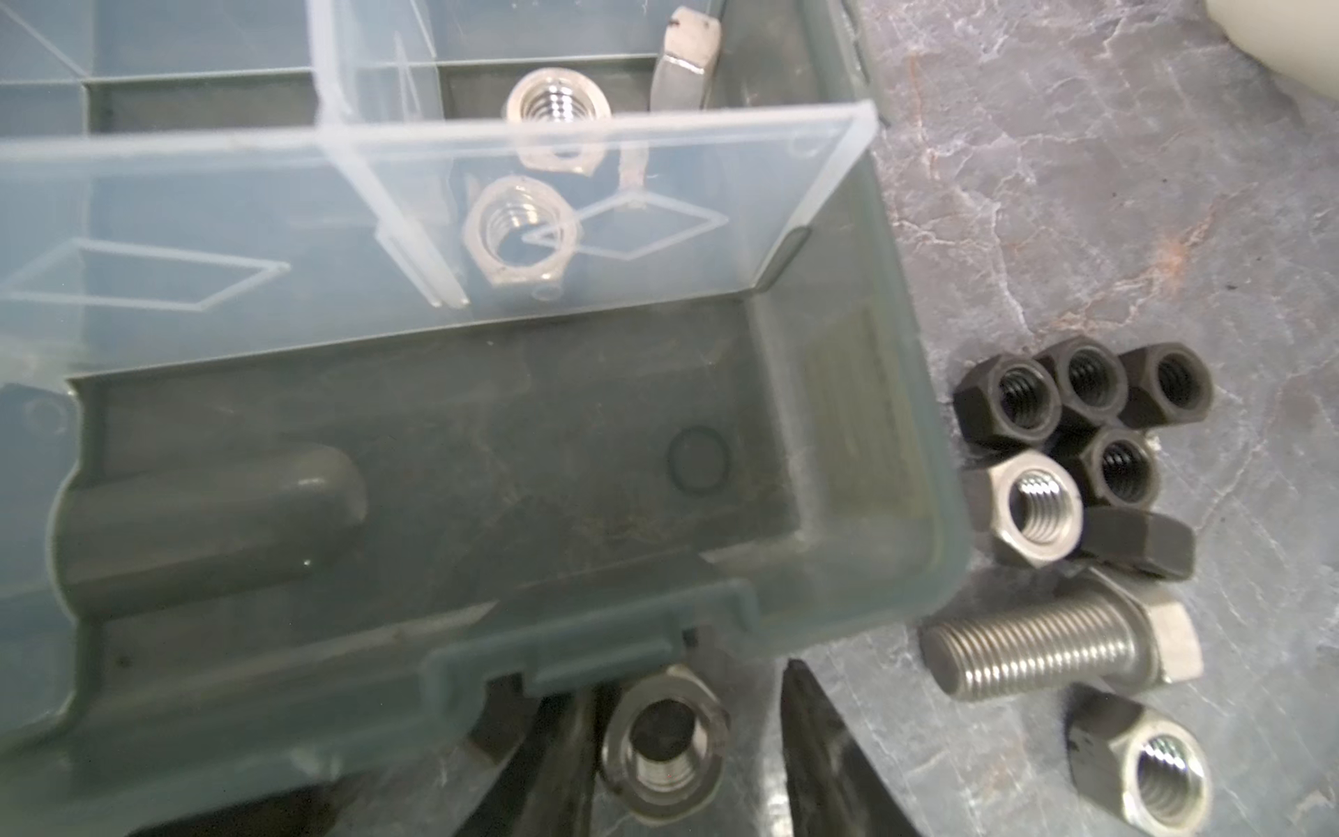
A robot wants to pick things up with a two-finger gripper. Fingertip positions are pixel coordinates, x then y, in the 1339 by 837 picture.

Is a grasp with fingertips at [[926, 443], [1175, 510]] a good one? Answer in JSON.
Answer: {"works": true}

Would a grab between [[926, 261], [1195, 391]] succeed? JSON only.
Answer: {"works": false, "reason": "slips"}

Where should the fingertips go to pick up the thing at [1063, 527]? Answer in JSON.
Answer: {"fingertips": [[1053, 324], [1061, 707]]}

